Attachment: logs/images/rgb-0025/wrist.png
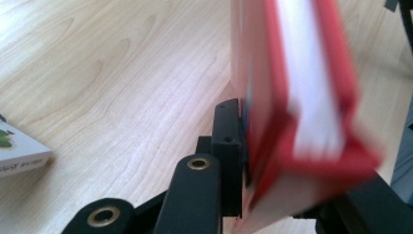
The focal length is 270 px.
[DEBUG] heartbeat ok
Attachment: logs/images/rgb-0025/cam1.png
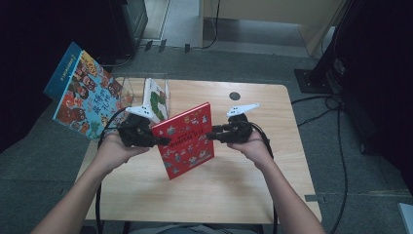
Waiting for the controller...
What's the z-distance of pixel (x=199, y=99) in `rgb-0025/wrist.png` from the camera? Pixel (x=199, y=99) in `rgb-0025/wrist.png` sits about 30.5 centimeters away.
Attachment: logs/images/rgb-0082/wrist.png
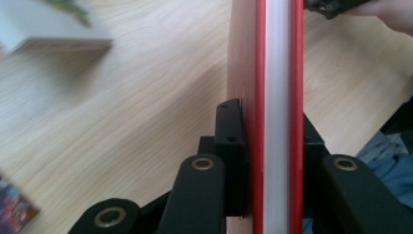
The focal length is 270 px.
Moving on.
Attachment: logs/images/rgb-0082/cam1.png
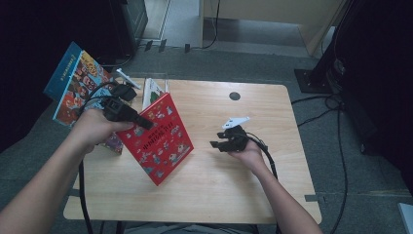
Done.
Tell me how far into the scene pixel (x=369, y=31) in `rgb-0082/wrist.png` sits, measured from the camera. 41.5 centimeters.
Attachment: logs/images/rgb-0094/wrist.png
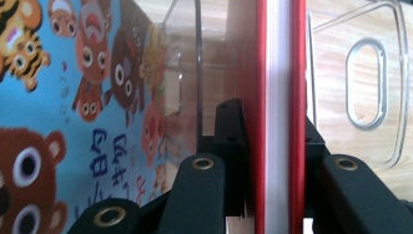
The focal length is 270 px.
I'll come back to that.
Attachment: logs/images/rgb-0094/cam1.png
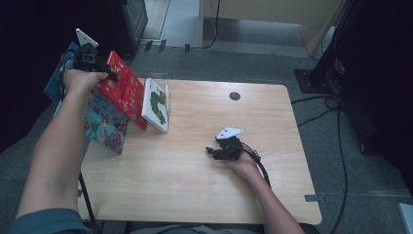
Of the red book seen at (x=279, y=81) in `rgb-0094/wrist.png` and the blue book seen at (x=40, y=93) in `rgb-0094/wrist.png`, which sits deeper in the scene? That's the blue book.
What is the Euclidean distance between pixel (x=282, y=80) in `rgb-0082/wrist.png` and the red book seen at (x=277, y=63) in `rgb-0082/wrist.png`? Approximately 0.5 centimeters.
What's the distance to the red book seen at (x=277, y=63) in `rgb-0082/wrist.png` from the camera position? Looks like 7.0 centimeters.
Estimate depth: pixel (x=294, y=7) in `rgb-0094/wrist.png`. That's 6.9 centimeters.
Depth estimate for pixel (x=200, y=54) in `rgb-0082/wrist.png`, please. 32.6 centimeters, roughly.
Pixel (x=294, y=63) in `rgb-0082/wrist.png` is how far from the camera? It's 6.9 centimeters away.
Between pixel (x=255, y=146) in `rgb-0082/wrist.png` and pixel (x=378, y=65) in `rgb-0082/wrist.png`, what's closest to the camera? Pixel (x=255, y=146) in `rgb-0082/wrist.png`.
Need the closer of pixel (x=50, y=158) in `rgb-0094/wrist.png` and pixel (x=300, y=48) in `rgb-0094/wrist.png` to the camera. That's pixel (x=300, y=48) in `rgb-0094/wrist.png`.
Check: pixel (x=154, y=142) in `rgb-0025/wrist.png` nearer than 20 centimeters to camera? no
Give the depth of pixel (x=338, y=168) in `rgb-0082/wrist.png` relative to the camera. Somewhere near 7.0 centimeters.
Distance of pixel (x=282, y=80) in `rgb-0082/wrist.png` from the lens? Approximately 7.0 centimeters.
